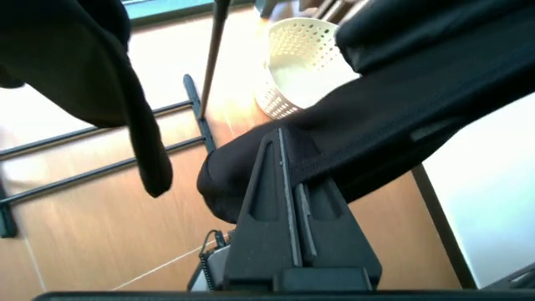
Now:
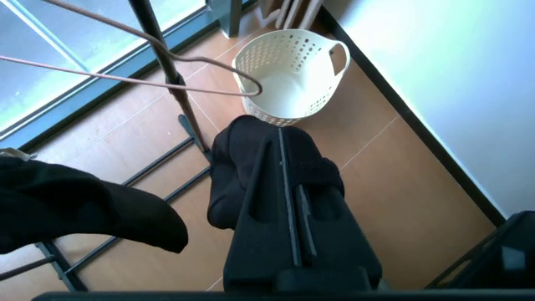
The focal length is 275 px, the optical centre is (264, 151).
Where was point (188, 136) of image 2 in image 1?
[187, 99]
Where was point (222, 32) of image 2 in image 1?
[255, 9]
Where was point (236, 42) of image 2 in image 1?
[266, 25]
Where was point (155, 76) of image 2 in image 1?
[173, 28]
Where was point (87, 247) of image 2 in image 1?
[34, 182]
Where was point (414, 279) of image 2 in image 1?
out of view
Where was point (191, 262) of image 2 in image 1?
[147, 232]
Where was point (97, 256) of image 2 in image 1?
[43, 194]
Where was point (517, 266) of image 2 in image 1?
out of view
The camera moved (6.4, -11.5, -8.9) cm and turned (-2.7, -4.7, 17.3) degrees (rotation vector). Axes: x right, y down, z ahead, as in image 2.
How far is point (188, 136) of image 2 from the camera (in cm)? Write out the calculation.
In image 1: (187, 99)
Lens distortion: small
With the camera's turn undone = (187, 99) rotated by (2.7, 4.7, -17.3) degrees = (196, 109)
Disparity in y = 109 - 136 = -27 px
Pixels from centre = 109 - 151 = -42 px
Depth = (focal length * move down - pixels from centre * move ahead) / disparity = (275 * (-11.5) - (-42) * (-8.9)) / (-27) = (-3162.5 - 373.8) / (-27) = -3536.3 / (-27) = 131.0 cm
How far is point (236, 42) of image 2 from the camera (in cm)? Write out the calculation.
In image 1: (266, 25)
Lens distortion: small
With the camera's turn undone = (266, 25) rotated by (2.7, 4.7, -17.3) degrees = (248, 11)
Disparity in y = 11 - 42 = -31 px
Pixels from centre = 11 - 151 = -140 px
Depth = (focal length * move down - pixels from centre * move ahead) / disparity = (275 * (-11.5) - (-140) * (-8.9)) / (-31) = (-3162.5 - 1246) / (-31) = -4408.5 / (-31) = 142.2 cm
